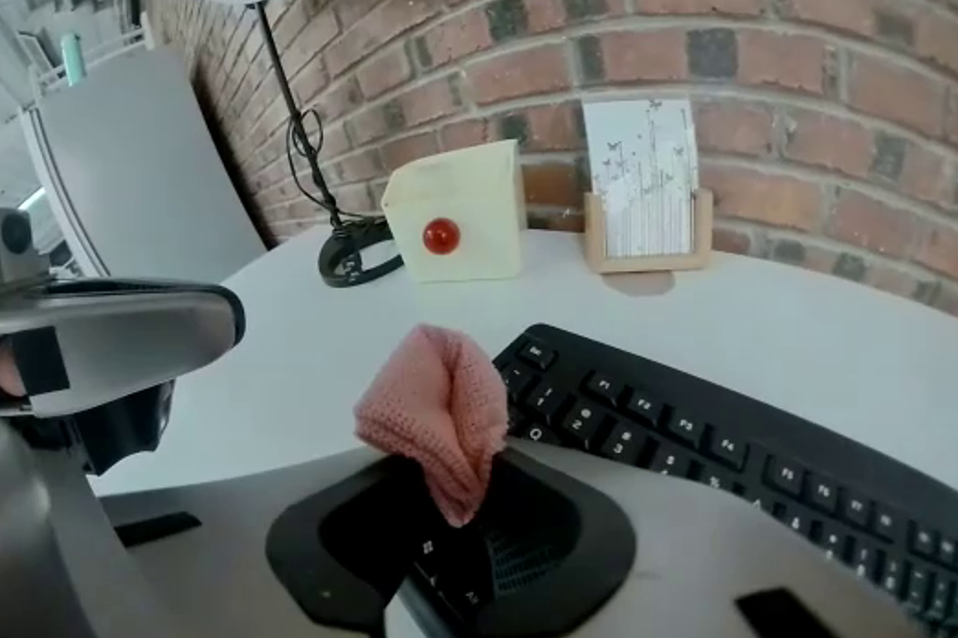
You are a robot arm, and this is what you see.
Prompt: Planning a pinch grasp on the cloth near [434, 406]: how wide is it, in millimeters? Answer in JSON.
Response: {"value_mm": 51}

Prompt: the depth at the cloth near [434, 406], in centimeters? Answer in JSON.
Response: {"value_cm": 9.1}

